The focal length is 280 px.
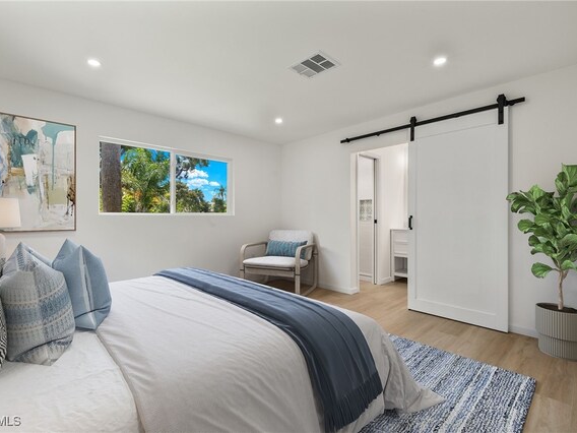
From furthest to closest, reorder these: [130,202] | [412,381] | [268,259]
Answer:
[268,259], [130,202], [412,381]

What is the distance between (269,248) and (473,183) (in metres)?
2.79

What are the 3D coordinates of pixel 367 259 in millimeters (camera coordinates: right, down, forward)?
(1361, 753, 5022)

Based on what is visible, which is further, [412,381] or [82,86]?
[82,86]

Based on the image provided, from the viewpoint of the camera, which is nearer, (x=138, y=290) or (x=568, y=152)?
(x=138, y=290)

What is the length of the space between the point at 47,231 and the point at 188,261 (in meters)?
1.58

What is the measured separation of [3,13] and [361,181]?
453 cm

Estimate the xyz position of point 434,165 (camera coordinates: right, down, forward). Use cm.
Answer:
(165, -58, 331)

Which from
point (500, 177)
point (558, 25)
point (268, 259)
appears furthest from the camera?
point (268, 259)

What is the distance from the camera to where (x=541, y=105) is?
2.71m

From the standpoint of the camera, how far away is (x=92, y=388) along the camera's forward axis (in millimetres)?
864

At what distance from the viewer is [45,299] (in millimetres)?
1058

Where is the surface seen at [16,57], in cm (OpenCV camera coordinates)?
(-217, -127, 216)

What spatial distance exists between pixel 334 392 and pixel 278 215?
3.98 metres

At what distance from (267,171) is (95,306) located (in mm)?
3765

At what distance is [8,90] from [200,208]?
91.2 inches

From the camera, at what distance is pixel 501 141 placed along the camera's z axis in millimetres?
2868

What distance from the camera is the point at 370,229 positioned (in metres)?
4.94

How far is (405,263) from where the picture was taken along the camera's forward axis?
5222 millimetres

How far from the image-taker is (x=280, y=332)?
1.29 meters

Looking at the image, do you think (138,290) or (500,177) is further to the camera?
(500,177)

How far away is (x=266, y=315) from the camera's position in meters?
1.47

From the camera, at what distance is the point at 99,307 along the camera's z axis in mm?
1391
